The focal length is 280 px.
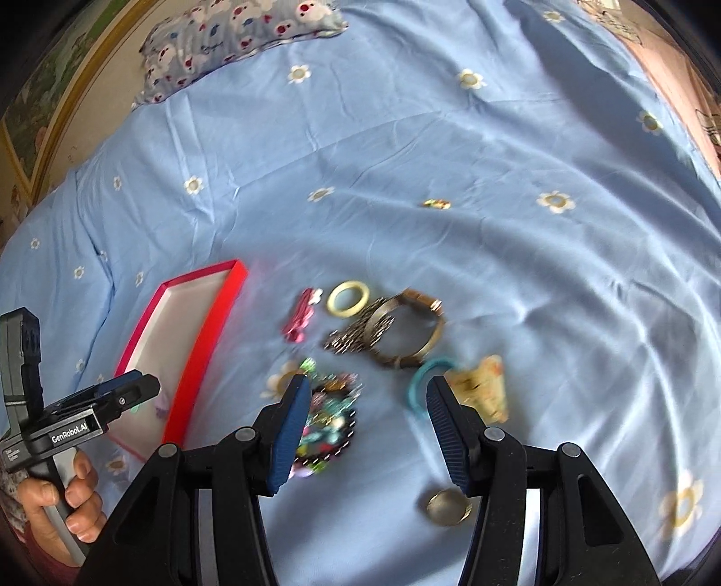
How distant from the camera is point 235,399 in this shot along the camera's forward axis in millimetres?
227

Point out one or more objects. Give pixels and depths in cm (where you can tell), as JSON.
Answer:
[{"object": "pale yellow plastic ring", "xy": [349, 298]}, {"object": "gold-banded wristwatch", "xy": [412, 330], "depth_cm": 21.0}, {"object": "red hair clip", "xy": [298, 318], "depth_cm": 25.6}, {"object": "multicoloured beaded bracelet", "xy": [326, 423]}, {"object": "teal plastic ring", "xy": [422, 382]}]

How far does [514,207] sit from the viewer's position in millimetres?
252

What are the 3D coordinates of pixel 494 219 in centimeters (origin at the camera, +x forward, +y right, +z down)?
(22.7, 11.8, -8.3)

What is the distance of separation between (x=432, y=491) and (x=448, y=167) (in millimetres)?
374

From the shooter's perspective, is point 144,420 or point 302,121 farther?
point 302,121

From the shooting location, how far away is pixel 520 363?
6.18 inches

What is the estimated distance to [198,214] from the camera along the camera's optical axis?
50.9 centimetres

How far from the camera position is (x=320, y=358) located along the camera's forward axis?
9.01 inches

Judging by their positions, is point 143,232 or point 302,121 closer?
point 302,121

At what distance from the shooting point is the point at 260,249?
14.49 inches

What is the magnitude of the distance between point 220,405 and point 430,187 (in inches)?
13.60

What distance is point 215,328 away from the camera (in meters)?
0.296

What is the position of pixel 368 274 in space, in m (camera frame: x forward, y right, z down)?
(0.258, 0.002, -0.033)

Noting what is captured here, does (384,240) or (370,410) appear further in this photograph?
(384,240)

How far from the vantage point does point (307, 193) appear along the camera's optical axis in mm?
430

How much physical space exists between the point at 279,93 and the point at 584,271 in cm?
58.3

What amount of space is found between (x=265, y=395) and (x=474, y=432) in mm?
193
